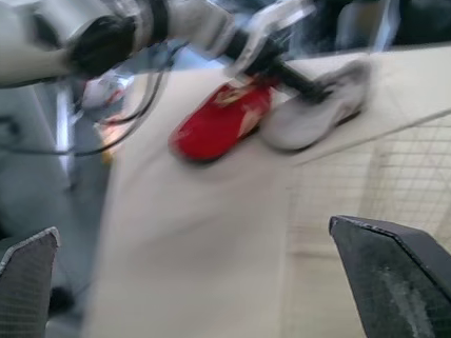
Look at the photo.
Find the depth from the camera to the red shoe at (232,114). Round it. approximately 51 cm
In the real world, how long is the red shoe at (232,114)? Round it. approximately 13 cm
